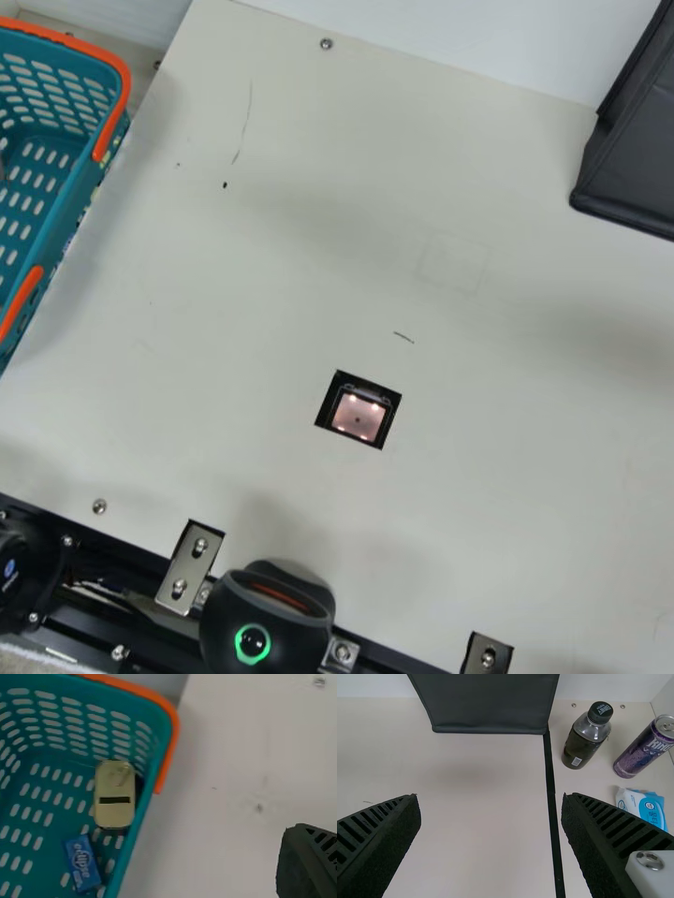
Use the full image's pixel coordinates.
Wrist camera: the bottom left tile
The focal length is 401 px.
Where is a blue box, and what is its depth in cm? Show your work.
Pixel: (82, 863)
Edges: (74, 838), (90, 890)
Size in the image = sqrt((90 - 74)^2 + (890 - 838)^2) = 54 px
Real size ≈ 7.6 cm
Distance = focal length * real size / size in the image = 401 * 7.6 / 54 = 56.4 cm
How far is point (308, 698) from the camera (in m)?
0.527
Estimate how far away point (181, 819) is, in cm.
45.3
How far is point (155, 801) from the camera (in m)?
0.461
